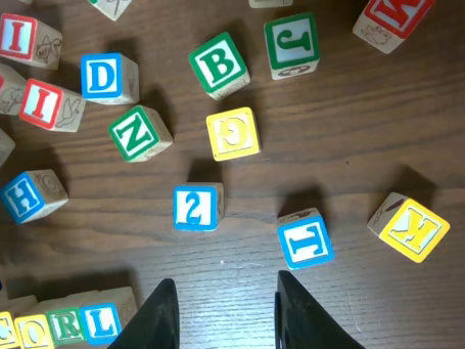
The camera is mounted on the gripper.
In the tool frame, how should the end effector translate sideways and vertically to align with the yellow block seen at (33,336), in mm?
left 143 and down 143
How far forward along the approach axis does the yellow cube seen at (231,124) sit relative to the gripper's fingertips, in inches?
5.4
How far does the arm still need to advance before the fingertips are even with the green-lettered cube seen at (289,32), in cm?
15.1
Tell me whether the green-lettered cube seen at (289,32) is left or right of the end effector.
right
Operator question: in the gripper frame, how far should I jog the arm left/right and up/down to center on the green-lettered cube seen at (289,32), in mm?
right 43 and up 71
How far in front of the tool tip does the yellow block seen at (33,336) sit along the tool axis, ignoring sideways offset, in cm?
10.9
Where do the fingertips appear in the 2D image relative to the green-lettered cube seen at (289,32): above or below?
below
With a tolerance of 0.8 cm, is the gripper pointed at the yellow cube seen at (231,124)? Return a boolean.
false
